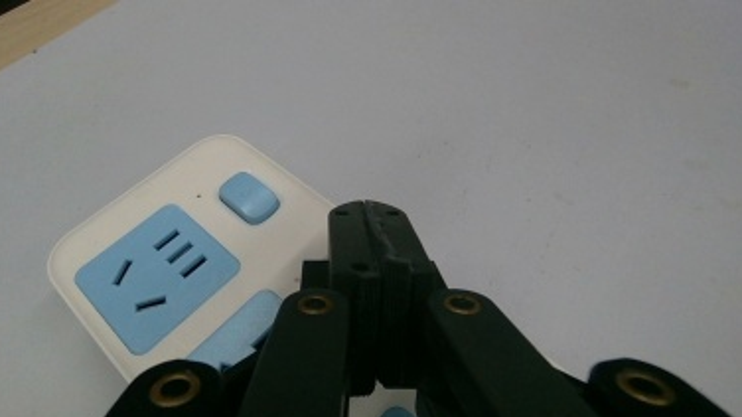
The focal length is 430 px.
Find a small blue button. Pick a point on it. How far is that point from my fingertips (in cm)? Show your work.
Where the fingertips would meet: pixel (372, 245), depth ≈ 11.2 cm
Small blue button: pixel (249, 198), depth ≈ 12.4 cm
Forward = object depth - fingertip depth = 12.4 - 11.2 = 1.2 cm
Right of the fingertips ≈ -3.4 cm
Down from the fingertips ≈ -1.3 cm
Total distance = sqrt(forward^2 + right^2 + down^2) = sqrt(1.2^2 + (-3.4)^2 + (-1.3)^2) = 3.8 cm
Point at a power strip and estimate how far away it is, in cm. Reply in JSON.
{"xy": [127, 267], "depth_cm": 11.6}
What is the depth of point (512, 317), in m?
0.129
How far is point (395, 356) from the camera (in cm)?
8.1
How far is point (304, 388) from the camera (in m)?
0.056
